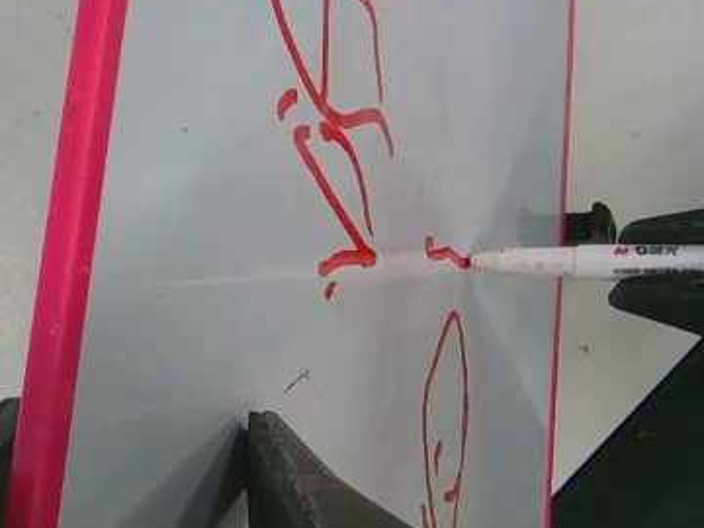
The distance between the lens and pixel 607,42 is 43.7 centimetres.
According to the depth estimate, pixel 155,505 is 12.3 centimetres from the camera.
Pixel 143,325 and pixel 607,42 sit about 36.4 centimetres from each other.
